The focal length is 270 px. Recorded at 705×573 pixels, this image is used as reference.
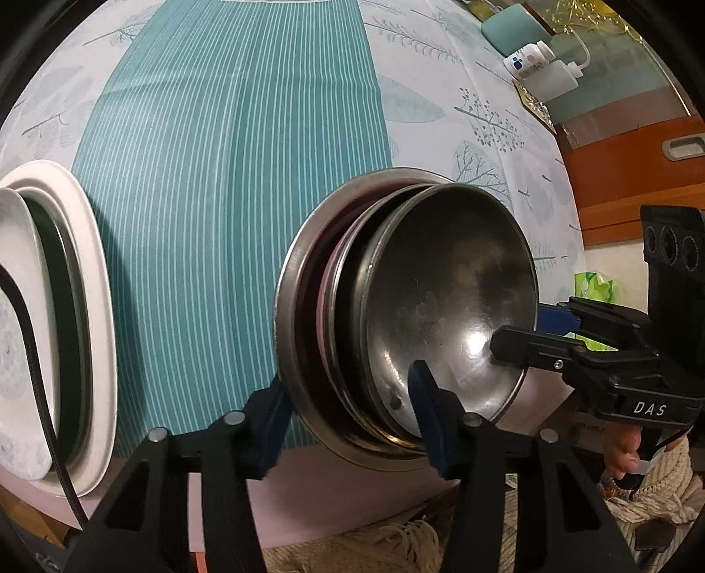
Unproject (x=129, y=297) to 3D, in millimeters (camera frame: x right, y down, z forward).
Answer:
(-119, -1, 109)

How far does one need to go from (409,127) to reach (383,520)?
316 mm

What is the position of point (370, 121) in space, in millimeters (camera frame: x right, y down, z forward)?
(14, -130, 169)

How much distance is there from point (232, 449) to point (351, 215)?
0.095m

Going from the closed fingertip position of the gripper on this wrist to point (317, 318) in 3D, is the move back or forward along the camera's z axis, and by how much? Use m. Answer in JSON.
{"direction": "back", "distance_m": 0.031}

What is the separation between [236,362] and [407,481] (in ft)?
0.510

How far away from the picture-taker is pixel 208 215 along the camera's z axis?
12.8 cm

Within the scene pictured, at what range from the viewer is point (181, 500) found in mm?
49

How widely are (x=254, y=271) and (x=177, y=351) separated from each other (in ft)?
0.200

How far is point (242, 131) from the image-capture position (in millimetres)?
134

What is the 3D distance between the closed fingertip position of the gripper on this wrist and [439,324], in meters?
0.051

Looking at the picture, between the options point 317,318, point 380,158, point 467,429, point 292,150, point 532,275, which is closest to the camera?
point 467,429

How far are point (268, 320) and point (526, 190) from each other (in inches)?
11.80

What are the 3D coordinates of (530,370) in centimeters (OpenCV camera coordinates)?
(18.9, 7.6, 23.4)

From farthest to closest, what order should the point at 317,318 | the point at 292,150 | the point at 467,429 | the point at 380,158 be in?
the point at 380,158
the point at 292,150
the point at 317,318
the point at 467,429

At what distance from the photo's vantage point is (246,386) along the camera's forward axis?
134 millimetres

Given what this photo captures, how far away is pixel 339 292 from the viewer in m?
0.092

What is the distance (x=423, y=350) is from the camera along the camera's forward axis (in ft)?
0.430

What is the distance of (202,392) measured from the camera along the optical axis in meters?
0.124

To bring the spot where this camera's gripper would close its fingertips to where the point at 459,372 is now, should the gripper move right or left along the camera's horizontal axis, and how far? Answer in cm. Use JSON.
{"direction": "right", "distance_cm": 5.9}

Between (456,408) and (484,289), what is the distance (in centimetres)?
7.7

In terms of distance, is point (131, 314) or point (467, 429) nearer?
point (467, 429)

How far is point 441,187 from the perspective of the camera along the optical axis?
0.098 meters

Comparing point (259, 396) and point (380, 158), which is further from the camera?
point (380, 158)

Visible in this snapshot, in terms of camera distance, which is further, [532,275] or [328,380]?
[532,275]

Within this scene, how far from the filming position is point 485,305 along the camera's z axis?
5.39 inches

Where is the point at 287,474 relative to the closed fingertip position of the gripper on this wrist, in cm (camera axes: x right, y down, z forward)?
(-3.9, 7.4, 0.8)
